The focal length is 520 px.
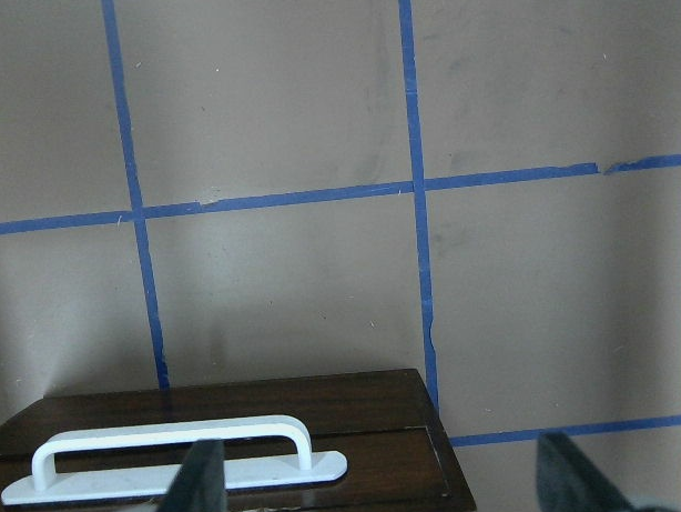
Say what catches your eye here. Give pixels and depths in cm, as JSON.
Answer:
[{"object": "handle", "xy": [176, 435], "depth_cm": 30.8}]

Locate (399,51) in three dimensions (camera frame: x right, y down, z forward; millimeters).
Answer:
(49, -168, 426)

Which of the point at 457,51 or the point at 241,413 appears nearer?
the point at 241,413

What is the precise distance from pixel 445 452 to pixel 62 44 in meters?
0.431

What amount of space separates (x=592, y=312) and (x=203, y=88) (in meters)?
0.391

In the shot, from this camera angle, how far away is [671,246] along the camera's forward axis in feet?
1.484

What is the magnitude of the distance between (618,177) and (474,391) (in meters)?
0.226

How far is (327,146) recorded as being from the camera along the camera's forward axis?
0.438m

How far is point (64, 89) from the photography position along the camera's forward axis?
429mm

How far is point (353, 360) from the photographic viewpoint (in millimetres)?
466

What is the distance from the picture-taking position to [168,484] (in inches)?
12.04

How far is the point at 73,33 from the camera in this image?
1.385 feet

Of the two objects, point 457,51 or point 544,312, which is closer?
point 457,51

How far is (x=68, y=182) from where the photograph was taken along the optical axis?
1.447ft

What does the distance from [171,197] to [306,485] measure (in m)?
0.266

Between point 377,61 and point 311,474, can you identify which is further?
point 377,61

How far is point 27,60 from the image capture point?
0.425 meters

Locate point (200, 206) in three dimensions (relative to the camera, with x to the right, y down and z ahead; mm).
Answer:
(-121, -43, 445)
